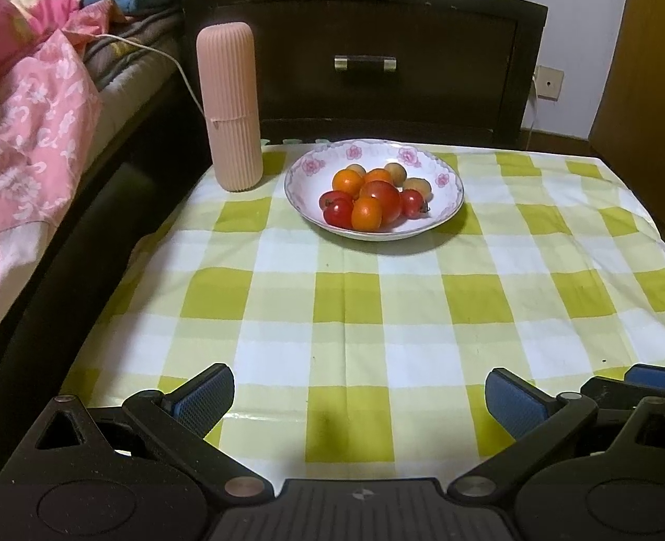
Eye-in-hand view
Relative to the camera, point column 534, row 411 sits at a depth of 9.9 cm.
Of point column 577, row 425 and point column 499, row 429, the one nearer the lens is point column 577, row 425.
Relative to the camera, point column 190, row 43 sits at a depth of 49.7 cm.
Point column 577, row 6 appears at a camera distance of 69.0 cm.
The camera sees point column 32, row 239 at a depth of 19.8 cm.
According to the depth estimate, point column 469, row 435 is 23.6 cm from the camera.
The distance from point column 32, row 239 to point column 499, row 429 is 33.8 cm.
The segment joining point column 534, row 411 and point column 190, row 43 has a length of 62.3 cm.
